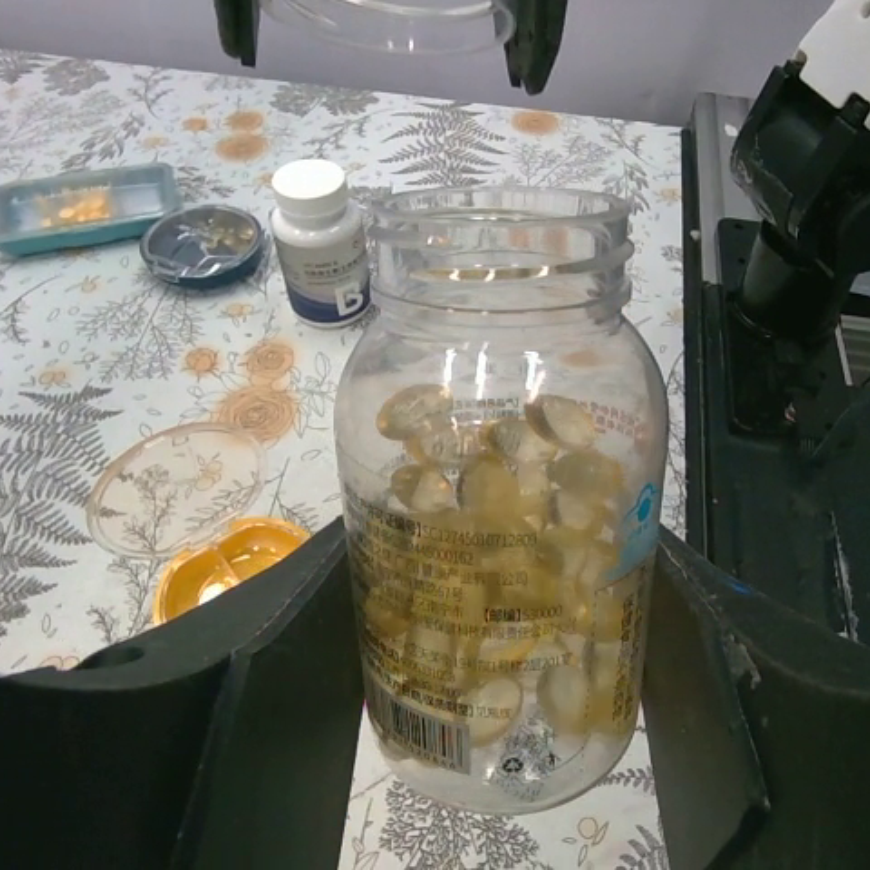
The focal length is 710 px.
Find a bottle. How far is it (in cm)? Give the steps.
Position in the image: (318, 225)
Endpoints: (301, 159), (341, 325)
Span in pixels = √((341 - 301)² + (325 - 159)²) = 171 px
Physical span ≈ 9.4 cm
Distance = focal length · physical span / span in pixels = 710 · 9.4 / 171 = 39.0 cm
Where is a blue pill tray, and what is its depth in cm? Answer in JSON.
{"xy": [96, 207], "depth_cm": 47.0}
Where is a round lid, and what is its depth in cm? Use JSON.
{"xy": [185, 481], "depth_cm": 35.9}
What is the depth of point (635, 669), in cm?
11.4
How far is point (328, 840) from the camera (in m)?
0.109
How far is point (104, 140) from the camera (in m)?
0.550
